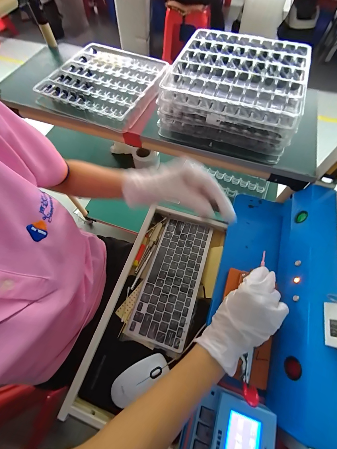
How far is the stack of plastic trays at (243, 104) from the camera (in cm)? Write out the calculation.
Edges: (159, 83), (304, 106)
Actual size ≈ 31.0 cm
Apparent size = sqrt((304 - 159)^2 + (106 - 83)^2) = 147 px
Focal length ≈ 200 px
Depth = focal length * actual size / apparent size = 200 * 31.0 / 147 = 42.2 cm
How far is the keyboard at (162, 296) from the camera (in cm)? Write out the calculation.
Edges: (198, 224), (151, 346)
Actual size ≈ 29.6 cm
Apparent size = sqrt((198 - 151)^2 + (346 - 224)^2) = 131 px
Depth = focal length * actual size / apparent size = 200 * 29.6 / 131 = 45.2 cm
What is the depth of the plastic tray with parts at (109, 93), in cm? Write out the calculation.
Edges: (33, 89), (168, 65)
Actual size ≈ 35.1 cm
Apparent size = sqrt((168 - 33)^2 + (89 - 65)^2) = 137 px
Depth = focal length * actual size / apparent size = 200 * 35.1 / 137 = 51.2 cm
